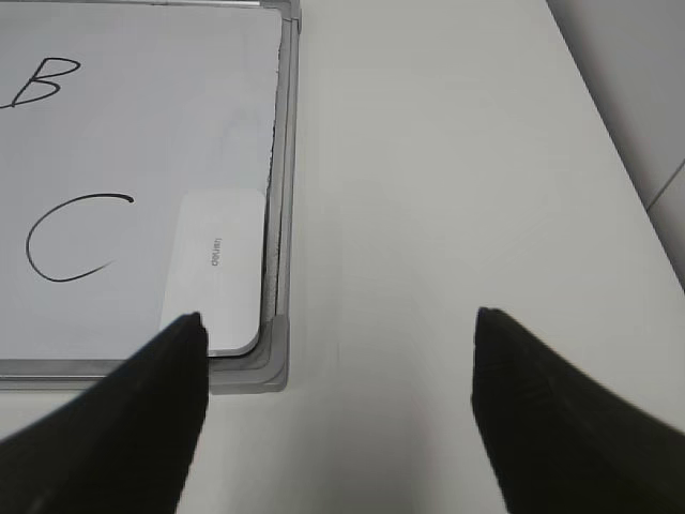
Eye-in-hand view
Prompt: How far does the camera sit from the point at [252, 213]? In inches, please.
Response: 15.2

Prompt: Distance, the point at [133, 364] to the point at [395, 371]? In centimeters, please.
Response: 28.3

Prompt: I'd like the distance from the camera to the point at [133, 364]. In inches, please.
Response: 3.6

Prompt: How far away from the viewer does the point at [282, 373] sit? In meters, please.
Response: 0.339

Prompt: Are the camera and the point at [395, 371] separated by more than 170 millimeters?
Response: Yes

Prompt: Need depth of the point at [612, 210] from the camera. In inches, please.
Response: 17.9

